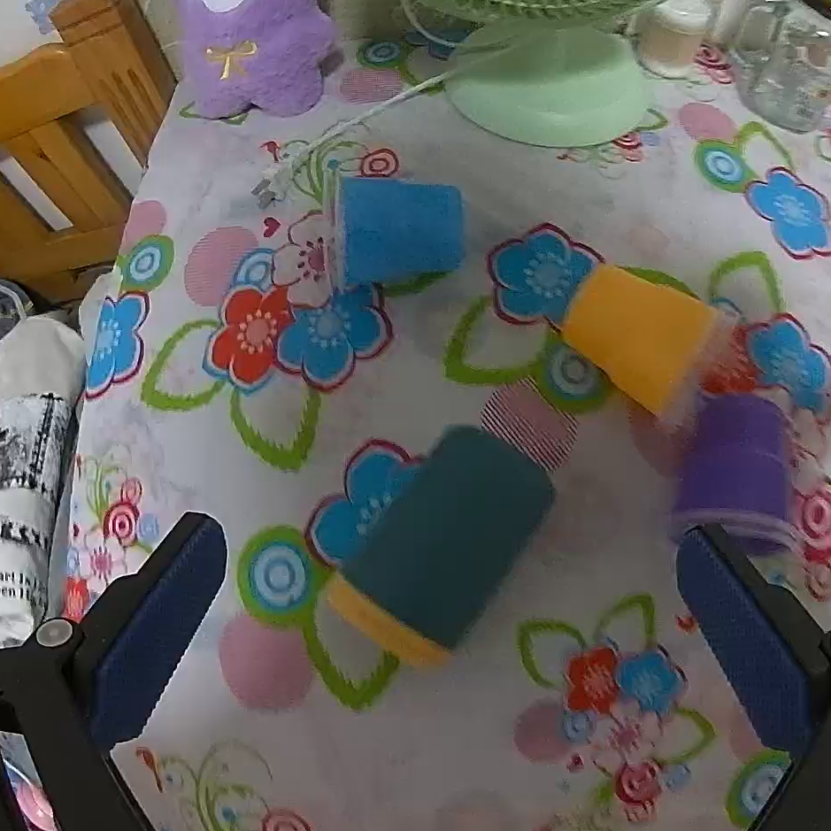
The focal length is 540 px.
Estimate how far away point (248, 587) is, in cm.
27.3
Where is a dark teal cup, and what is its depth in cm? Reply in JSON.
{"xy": [443, 551], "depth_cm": 22.9}
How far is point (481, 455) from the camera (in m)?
0.25
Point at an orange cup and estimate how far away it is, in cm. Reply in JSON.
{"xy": [638, 339], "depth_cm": 26.2}
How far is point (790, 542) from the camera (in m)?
0.20
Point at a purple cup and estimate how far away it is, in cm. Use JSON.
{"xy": [735, 467], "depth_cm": 23.0}
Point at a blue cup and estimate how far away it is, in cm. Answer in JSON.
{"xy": [397, 233], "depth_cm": 29.9}
